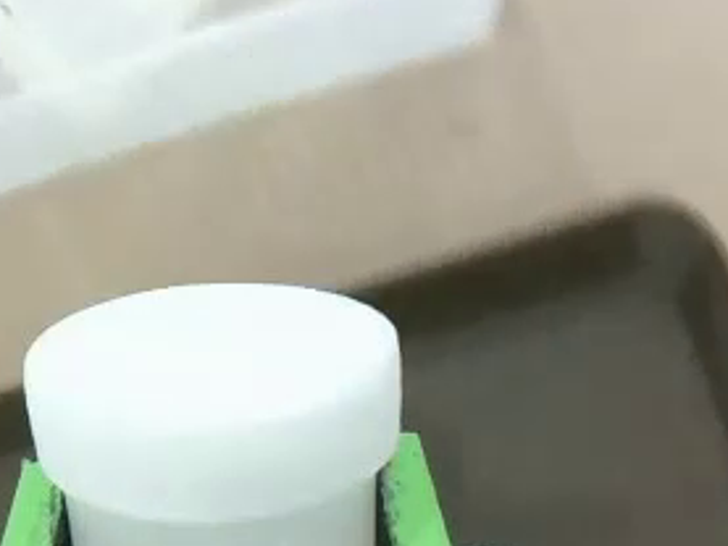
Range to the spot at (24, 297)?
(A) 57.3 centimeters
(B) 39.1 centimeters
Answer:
(B)
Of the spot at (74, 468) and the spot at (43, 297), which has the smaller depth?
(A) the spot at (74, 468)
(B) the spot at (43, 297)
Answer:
(A)
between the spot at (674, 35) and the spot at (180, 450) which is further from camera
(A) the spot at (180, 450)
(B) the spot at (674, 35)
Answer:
(B)
